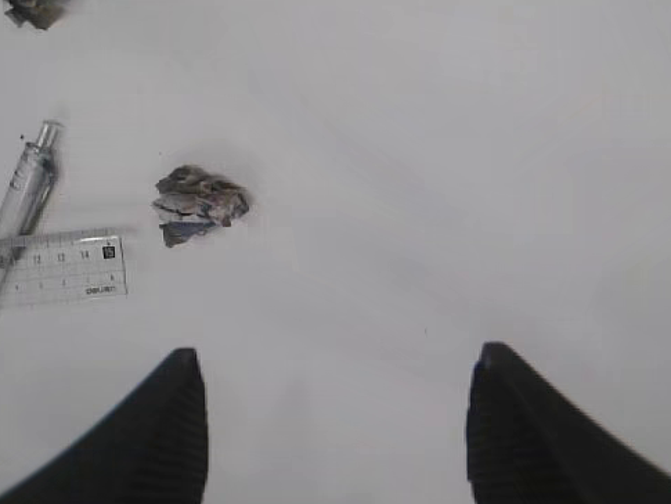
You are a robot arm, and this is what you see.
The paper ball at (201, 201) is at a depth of 0.274 m.
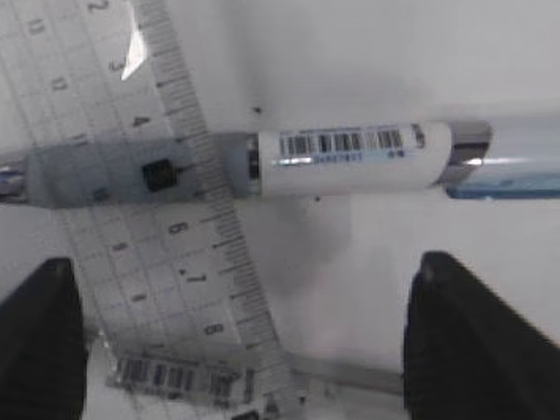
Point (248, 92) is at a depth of 0.140 m.
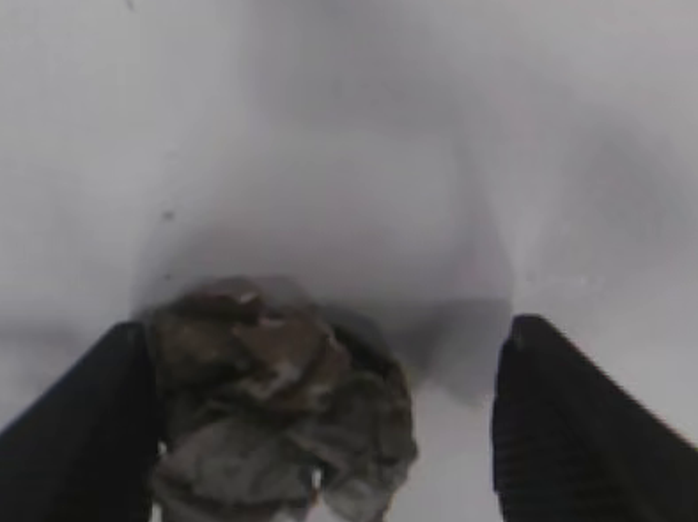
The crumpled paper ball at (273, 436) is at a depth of 0.110 m.
